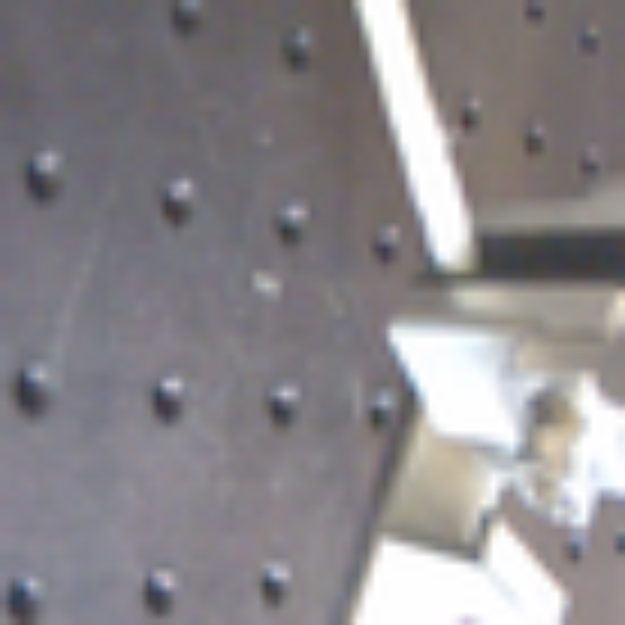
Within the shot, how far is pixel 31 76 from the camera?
0.460 ft

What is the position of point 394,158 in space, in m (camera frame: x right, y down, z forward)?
(0.016, -0.023, 0.192)

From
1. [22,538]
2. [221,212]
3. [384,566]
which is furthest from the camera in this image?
[384,566]

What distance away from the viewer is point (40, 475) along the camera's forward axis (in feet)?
0.464

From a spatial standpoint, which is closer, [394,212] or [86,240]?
[86,240]

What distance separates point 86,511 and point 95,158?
42 mm

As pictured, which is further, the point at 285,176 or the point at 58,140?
the point at 285,176

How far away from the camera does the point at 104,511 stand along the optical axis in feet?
0.488

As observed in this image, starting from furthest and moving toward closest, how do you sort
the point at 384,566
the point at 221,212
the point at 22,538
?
the point at 384,566 > the point at 221,212 > the point at 22,538

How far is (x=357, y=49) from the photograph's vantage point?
18.5 centimetres

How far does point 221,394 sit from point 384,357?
4.0 cm

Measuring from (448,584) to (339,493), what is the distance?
0.026 m

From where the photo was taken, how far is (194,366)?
160 mm

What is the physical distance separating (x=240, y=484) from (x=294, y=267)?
3.1 cm

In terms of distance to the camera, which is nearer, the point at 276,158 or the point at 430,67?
the point at 276,158

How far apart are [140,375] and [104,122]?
0.102 feet

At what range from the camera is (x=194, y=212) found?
160mm

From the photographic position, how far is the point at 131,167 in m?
0.152

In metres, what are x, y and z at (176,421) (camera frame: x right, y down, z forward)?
(-0.022, 0.014, 0.158)

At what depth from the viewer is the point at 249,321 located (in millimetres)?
168

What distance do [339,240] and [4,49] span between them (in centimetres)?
7.1

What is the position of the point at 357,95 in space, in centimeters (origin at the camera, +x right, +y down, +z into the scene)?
(0.9, -3.2, 18.5)

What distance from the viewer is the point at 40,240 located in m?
0.142
